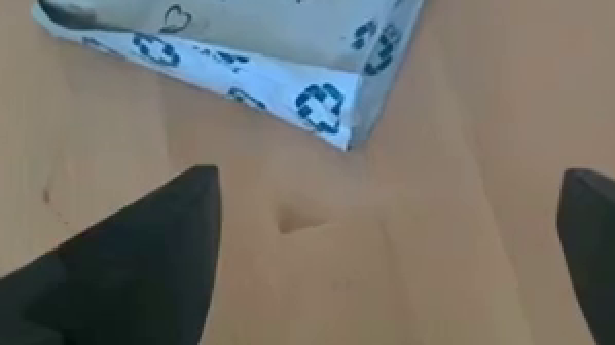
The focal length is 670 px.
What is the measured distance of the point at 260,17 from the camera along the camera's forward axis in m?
0.291

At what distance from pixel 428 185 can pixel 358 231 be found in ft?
0.124

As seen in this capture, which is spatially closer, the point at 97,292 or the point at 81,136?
the point at 97,292

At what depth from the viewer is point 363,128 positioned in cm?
31.1

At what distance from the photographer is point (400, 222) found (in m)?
0.304

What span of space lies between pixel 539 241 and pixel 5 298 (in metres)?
0.260

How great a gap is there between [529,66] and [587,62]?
0.088 feet

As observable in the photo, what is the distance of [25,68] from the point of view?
14.04 inches

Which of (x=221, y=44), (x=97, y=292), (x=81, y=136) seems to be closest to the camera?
(x=97, y=292)

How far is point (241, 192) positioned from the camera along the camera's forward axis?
319 millimetres

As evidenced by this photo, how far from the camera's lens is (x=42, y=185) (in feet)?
1.107

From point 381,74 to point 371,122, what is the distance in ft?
0.076

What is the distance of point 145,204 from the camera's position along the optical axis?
0.090 m

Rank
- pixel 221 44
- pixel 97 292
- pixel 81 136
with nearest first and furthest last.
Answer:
pixel 97 292, pixel 221 44, pixel 81 136

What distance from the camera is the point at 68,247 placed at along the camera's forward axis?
77 millimetres

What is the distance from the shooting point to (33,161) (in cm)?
34.1

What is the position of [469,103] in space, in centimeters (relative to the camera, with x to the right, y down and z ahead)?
(7.7, -3.3, 31.4)

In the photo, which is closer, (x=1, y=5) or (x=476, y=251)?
(x=476, y=251)

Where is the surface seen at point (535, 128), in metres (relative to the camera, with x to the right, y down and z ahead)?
(0.105, -0.021, 0.305)

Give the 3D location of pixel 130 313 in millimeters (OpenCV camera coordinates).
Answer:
(-18, 14, 71)

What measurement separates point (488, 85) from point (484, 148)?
32 millimetres

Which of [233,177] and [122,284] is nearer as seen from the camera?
[122,284]

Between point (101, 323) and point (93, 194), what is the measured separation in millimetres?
281
